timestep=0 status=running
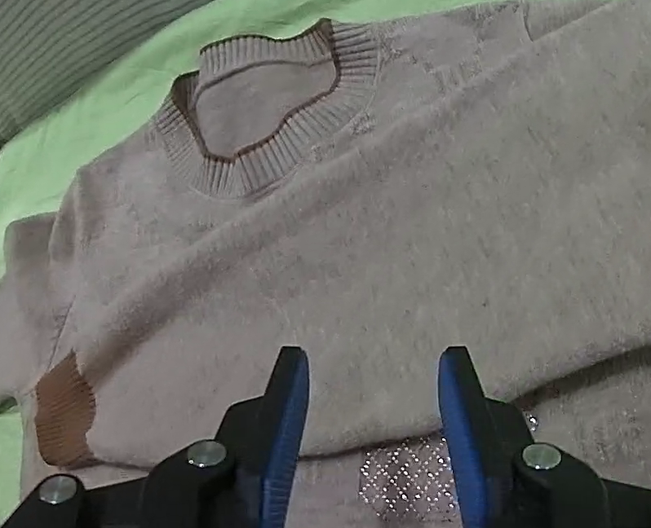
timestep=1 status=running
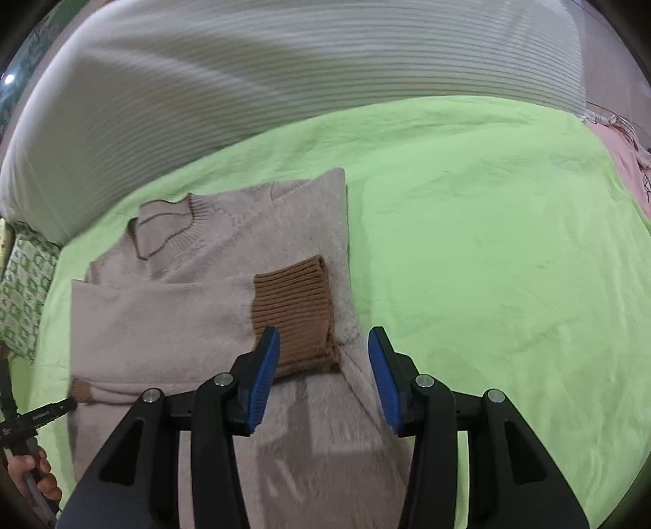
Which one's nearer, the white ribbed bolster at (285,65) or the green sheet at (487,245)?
The green sheet
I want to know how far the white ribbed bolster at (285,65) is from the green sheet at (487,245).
30.1 cm
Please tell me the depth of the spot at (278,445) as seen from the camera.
14.3 cm
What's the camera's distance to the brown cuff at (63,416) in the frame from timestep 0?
29.7 cm
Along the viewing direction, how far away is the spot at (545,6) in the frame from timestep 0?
21.1 cm
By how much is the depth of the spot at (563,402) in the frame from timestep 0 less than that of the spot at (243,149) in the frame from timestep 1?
13.7 cm
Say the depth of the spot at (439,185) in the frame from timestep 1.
22.3 cm
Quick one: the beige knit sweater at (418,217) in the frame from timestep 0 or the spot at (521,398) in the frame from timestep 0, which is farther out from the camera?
The beige knit sweater at (418,217) in the frame from timestep 0
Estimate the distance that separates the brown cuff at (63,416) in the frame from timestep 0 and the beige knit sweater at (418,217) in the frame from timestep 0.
26.4 cm
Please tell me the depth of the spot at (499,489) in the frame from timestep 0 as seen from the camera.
7.2 cm
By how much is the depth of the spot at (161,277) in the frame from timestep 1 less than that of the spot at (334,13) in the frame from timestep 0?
5.0 cm
